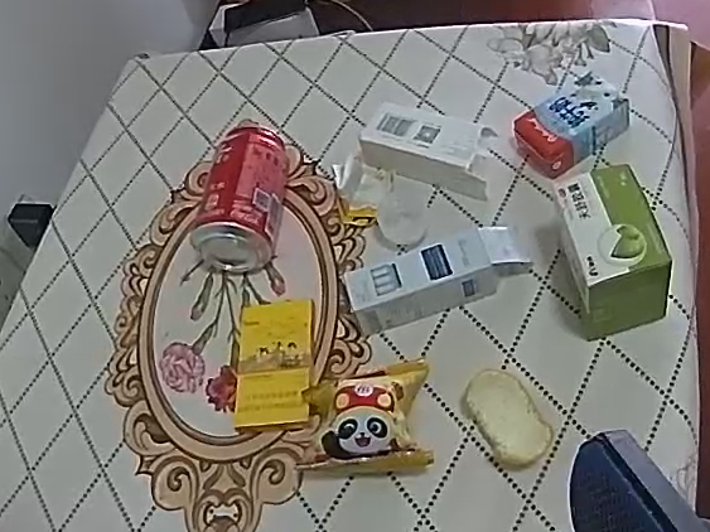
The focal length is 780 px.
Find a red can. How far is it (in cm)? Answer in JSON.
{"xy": [245, 202], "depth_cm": 59.0}
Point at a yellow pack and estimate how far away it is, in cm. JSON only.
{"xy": [276, 367], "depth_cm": 54.7}
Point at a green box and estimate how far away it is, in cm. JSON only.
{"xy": [613, 254], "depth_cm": 43.6}
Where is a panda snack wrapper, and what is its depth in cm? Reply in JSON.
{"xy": [370, 424], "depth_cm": 45.2}
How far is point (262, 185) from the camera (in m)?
0.607
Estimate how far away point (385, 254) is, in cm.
58.6
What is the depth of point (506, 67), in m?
0.661
